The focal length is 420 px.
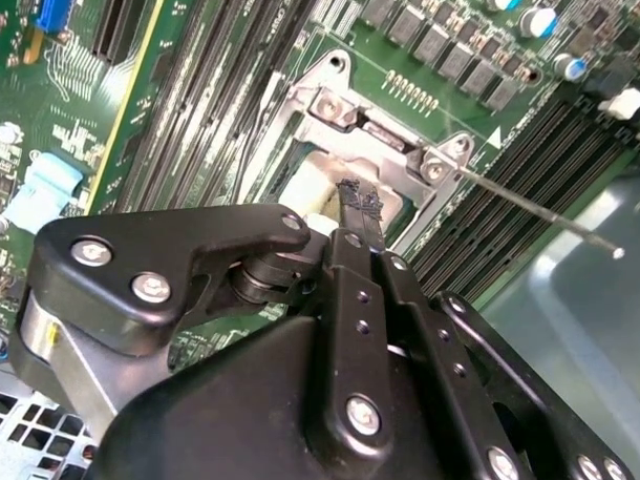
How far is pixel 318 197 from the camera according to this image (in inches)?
6.31

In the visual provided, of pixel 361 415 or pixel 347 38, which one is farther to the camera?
pixel 347 38

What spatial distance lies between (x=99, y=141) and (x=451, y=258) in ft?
0.495

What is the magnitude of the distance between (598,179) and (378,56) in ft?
0.333

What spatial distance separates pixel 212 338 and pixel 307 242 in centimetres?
11.8

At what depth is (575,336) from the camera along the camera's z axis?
0.509 ft

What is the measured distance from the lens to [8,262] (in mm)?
185

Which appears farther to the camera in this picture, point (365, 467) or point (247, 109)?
point (247, 109)

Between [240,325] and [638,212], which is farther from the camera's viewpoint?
[240,325]

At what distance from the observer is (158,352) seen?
71mm

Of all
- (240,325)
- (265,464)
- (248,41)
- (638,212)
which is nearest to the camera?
(265,464)

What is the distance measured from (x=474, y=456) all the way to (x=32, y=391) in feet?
0.908

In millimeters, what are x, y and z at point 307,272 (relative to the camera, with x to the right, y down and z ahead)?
(-3, 9, 113)

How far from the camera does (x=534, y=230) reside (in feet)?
0.573

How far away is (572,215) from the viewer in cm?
17.5

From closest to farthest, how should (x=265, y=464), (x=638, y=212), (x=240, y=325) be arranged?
(x=265, y=464), (x=638, y=212), (x=240, y=325)

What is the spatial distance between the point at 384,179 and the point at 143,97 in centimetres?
8.7

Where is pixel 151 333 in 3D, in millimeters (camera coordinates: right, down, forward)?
(-27, 15, 66)

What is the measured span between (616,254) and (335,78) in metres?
0.099

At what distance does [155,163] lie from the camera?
0.157m

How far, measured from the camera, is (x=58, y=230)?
0.233ft

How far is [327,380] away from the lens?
66 millimetres

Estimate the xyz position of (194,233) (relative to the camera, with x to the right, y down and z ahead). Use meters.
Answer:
(-0.027, -0.001, 0.089)
